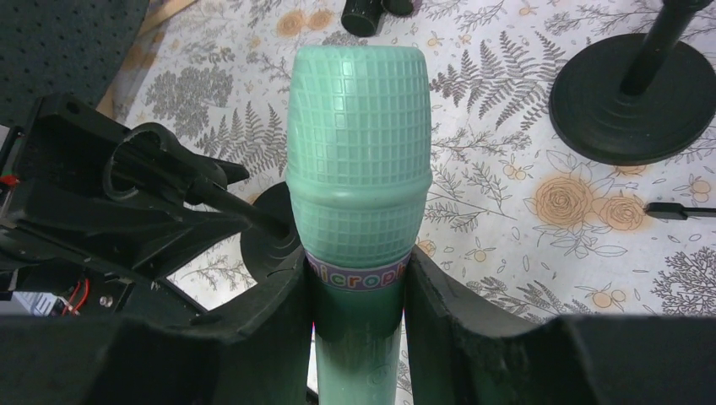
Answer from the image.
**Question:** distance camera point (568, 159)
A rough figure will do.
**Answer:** Roughly 30 centimetres

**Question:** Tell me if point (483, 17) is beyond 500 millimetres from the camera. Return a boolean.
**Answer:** False

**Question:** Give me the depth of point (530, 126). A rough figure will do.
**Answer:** Roughly 31 centimetres

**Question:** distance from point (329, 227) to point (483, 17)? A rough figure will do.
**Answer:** Roughly 35 centimetres

